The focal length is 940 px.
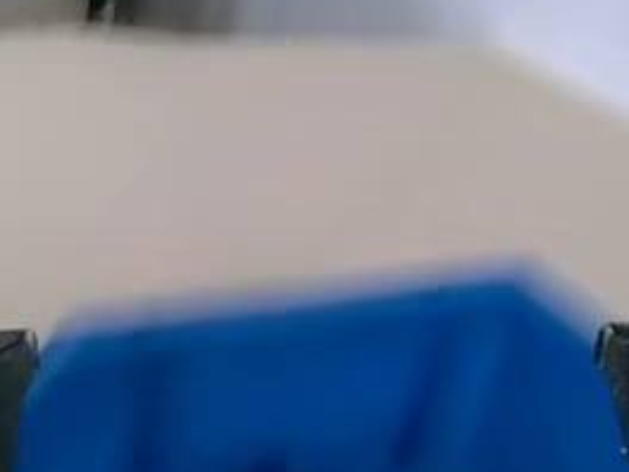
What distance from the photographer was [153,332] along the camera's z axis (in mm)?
207

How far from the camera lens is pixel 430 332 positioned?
0.816ft

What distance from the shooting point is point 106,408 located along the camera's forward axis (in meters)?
0.21

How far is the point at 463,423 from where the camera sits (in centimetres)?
26.8
